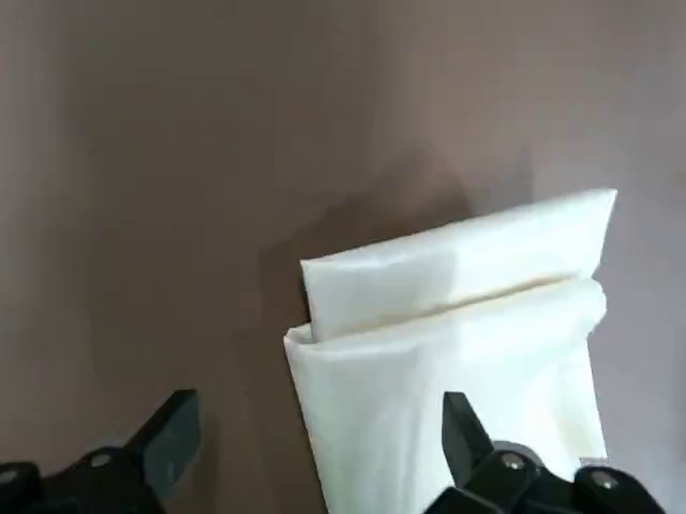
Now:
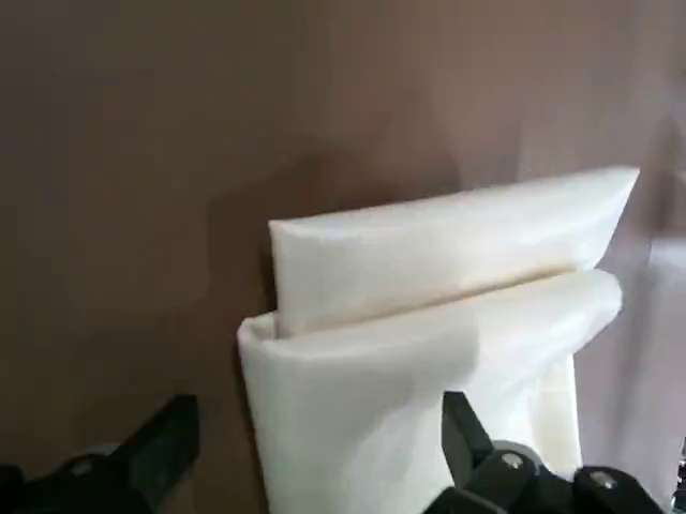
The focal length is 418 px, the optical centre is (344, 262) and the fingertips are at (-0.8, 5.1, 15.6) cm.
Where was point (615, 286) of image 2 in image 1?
[600, 293]
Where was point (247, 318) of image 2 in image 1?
[290, 328]
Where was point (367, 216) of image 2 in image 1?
[376, 249]
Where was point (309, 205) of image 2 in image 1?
[339, 241]
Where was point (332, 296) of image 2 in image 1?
[349, 310]
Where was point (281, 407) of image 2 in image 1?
[316, 391]
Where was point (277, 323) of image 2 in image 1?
[312, 331]
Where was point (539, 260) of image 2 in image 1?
[529, 274]
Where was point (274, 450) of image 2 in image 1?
[314, 421]
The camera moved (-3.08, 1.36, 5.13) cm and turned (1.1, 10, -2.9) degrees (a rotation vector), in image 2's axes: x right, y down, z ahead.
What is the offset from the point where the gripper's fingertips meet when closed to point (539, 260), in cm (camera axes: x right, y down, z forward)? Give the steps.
Match in image 1: (529, 274)
Lens distortion: small
With the camera's turn undone = (529, 274) rotated by (-1.1, -10, 2.9) degrees = (446, 288)
Shift in x = 446 − 539 = -93 px
Pixels from centre = 446 − 344 = 102 px
Depth = (focal length × move right − pixels from centre × move ahead) ÷ shift = (418 × (-3.08) − 102 × 5.13) ÷ (-93) = (-1287.44 − 523.26) ÷ (-93) = -1810.7 ÷ (-93) = 19.5 cm
Right of the camera = (x − centre x) × depth ÷ focal length = (539 − 344) × 19.5 ÷ 418 = 9.1 cm
Down from the camera = (y − centre y) × depth ÷ focal length = (260 − 262) × 19.5 ÷ 418 = -0.1 cm
From the fingertips = (right, down, depth) − fingertips = (9.1, -0.1, 19.5) − (-0.8, 5.1, 15.6) = (9.9, -5.2, 3.9) cm
Would the fingertips close on that exact spot? no
